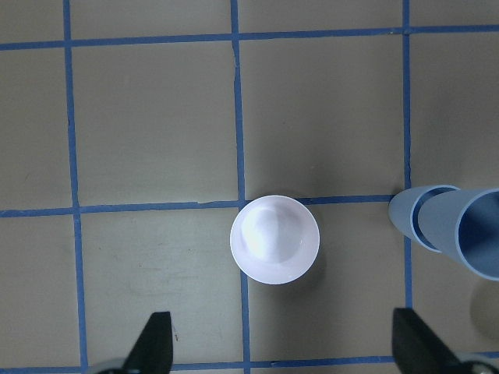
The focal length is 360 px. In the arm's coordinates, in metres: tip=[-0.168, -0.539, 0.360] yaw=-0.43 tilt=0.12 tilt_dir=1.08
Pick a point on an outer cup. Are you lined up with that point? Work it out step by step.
Outer cup: at (404, 206)
Spot straight below the gripper: (261, 230)
Gap right in the image ~ 0.180 m
Gap up in the image ~ 0.033 m
Image right, in the arm's axes = (cos(yaw), sin(yaw)) = (cos(-0.43), sin(-0.43)) = (0.909, -0.417)
Image up, in the arm's axes = (-sin(yaw), cos(yaw)) = (0.417, 0.909)
Move = gap right * image right + gap up * image up = 0.180 * (0.909, -0.417) + 0.033 * (0.417, 0.909) = (0.177, -0.045) m
Target = tip + move = (-0.168, -0.539) + (0.177, -0.045) = (0.009, -0.584) m
Distance to move = sqrt(0.177**2 + (-0.045)**2) = 0.183 m
Lined up (within 0.02 m)? 0.183 >= 0.02, so no
